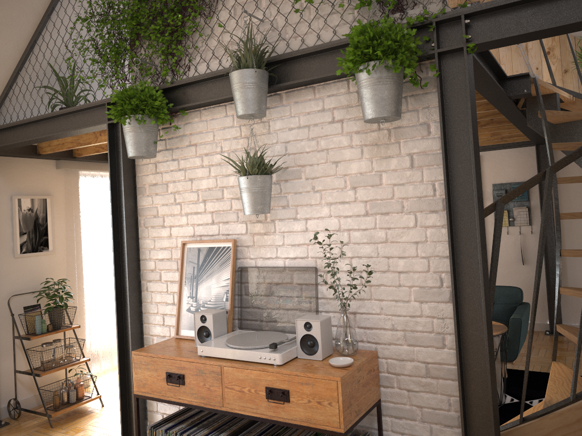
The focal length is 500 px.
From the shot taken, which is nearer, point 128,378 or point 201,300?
point 201,300

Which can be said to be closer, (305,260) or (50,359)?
(305,260)

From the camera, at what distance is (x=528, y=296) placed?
21.2ft

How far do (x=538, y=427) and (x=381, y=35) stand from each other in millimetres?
1883

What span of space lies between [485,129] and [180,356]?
390 centimetres

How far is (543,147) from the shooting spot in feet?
20.7

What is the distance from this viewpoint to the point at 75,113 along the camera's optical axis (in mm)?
3664

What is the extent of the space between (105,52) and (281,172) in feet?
5.15

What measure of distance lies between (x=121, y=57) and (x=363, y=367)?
8.28ft

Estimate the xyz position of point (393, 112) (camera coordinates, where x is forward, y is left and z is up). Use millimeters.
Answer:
(2243, -457, 377)

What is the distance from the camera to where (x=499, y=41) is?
7.12 ft

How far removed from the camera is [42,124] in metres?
3.87

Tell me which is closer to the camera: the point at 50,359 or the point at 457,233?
the point at 457,233

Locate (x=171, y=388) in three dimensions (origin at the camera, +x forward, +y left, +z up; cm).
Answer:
(261, 62, -99)

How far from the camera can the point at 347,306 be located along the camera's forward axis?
8.10ft

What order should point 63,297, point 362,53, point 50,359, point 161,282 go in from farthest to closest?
point 63,297, point 50,359, point 161,282, point 362,53

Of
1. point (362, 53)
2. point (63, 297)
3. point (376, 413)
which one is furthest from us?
point (63, 297)

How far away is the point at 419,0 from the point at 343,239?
122 cm

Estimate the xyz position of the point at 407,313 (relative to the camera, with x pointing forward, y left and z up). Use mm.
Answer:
(2436, -562, -567)

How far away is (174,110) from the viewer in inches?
123

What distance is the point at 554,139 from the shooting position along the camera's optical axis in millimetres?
3702

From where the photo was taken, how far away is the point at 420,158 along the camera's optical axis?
240cm

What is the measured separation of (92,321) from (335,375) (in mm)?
3927
